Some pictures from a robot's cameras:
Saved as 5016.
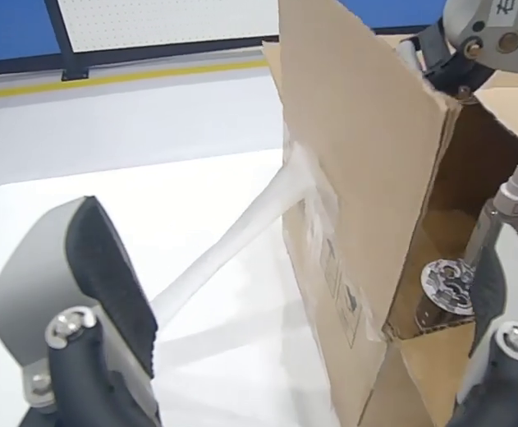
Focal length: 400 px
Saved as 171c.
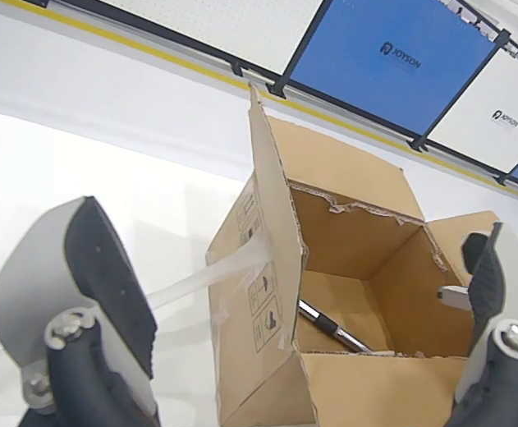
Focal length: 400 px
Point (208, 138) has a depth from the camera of 1.99 metres.
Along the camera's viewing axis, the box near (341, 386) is 0.31 metres out.
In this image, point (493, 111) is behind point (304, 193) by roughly 2.67 metres.
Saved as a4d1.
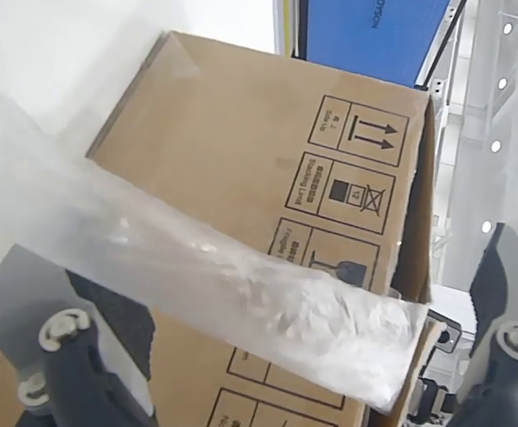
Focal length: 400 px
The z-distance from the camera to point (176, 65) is 0.23 metres.
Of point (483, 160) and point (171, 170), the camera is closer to point (171, 170).
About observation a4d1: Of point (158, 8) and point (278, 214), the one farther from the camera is point (158, 8).
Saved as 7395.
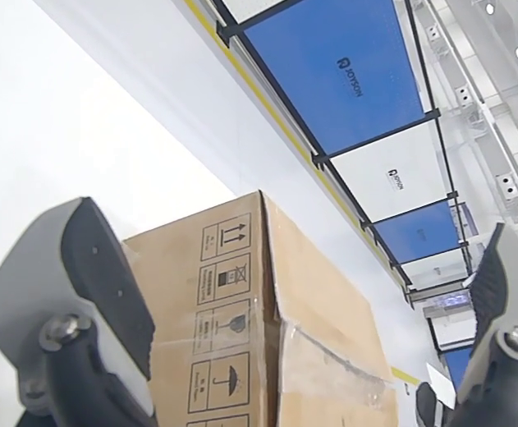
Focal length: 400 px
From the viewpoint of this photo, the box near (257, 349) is 0.27 metres away.
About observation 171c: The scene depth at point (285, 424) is 0.44 metres.
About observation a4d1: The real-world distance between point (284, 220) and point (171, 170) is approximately 0.06 metres.
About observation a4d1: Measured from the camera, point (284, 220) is 0.19 metres away.
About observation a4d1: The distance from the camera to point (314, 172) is 0.19 metres.
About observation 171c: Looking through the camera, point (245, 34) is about 2.45 metres away.
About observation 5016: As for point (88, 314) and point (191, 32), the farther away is point (191, 32).
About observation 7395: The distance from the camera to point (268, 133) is 2.71 metres.
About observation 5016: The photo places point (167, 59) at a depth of 2.41 metres.
